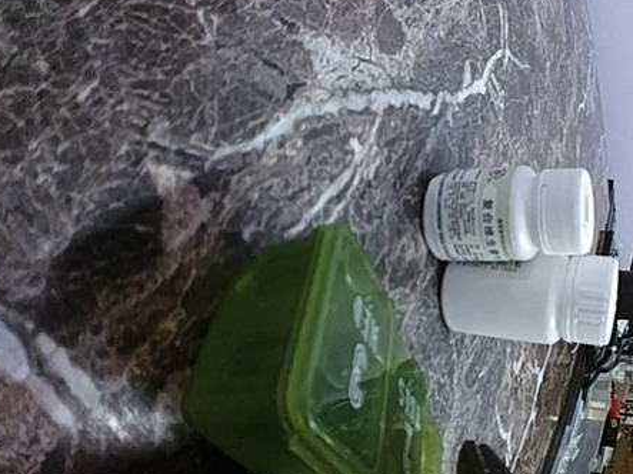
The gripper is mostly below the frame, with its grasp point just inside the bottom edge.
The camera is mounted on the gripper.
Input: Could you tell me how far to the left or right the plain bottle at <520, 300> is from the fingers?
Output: right: 4.9 centimetres
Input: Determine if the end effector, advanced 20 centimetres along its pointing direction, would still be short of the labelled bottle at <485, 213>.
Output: no
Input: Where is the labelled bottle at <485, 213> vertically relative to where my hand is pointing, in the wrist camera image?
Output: up: 3.0 centimetres
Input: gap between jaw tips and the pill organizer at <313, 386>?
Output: 4.4 centimetres
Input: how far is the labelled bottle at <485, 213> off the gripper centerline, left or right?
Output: right: 3.4 centimetres
